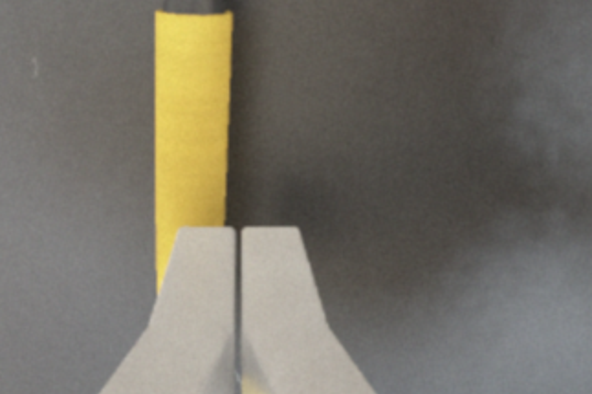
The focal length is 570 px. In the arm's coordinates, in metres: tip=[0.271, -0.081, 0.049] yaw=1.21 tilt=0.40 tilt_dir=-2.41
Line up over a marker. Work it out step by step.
Marker: at (191, 99)
Going straight down, the gripper lands at: (266, 230)
Error right in the image ≈ -0.009 m
Error up in the image ≈ 0.026 m
Image right, in the arm's axes = (cos(yaw), sin(yaw)) = (cos(1.21), sin(1.21)) = (0.353, 0.936)
Image up, in the arm's axes = (-sin(yaw), cos(yaw)) = (-0.936, 0.353)
Move = error right * image right + error up * image up = -0.009 * (0.353, 0.936) + 0.026 * (-0.936, 0.353) = (-0.028, 0.001) m
Goal = tip + move = (0.271, -0.081) + (-0.028, 0.001) = (0.243, -0.080) m
Distance to move = sqrt((-0.028)^2 + 0.001^2) = 0.028 m
Lined up already (within 0.02 m)? 0.028 >= 0.02, so no
